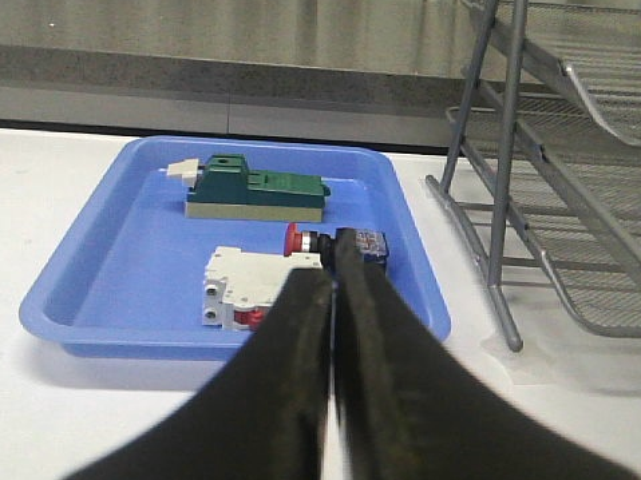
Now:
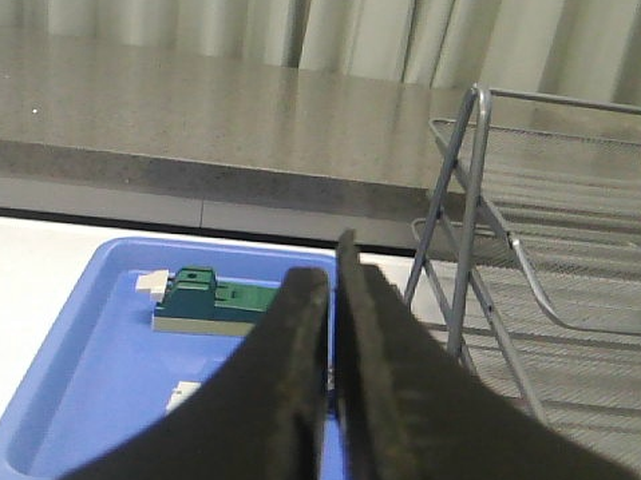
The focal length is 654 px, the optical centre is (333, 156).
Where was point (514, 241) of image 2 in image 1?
[567, 67]
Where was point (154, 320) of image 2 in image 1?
[187, 206]
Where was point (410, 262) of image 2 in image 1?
[443, 158]
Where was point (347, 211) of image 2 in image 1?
[377, 109]
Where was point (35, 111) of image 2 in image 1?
[52, 25]
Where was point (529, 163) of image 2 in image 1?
[568, 37]
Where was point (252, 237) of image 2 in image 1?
[280, 140]
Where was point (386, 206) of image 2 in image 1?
[417, 100]
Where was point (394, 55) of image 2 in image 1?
out of view
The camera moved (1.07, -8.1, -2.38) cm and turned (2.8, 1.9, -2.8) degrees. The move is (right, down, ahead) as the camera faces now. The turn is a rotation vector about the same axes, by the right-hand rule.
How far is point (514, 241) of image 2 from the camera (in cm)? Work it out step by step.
In image 1: (567, 67)
Lens distortion: small
Without the rotation = (567, 67) rotated by (-2.8, -1.9, 2.8) degrees = (545, 111)
Parallax in y = 111 - 241 = -130 px
Pixels from centre = 111 - 156 = -45 px
Depth = (focal length * move down - pixels from centre * move ahead) / parallax = (654 * (-8.1) - (-45) * (-2.38)) / (-130) = (-5297.4 - 107.1) / (-130) = -5404.5 / (-130) = 41.6 cm
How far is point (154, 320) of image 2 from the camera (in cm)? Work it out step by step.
In image 1: (187, 206)
Lens distortion: small
Without the rotation = (187, 206) rotated by (-2.8, -1.9, 2.8) degrees = (160, 231)
Parallax in y = 231 - 320 = -89 px
Pixels from centre = 231 - 156 = 75 px
Depth = (focal length * move down - pixels from centre * move ahead) / parallax = (654 * (-8.1) - 75 * (-2.38)) / (-89) = (-5297.4 - (-178.5)) / (-89) = -5118.9 / (-89) = 57.5 cm
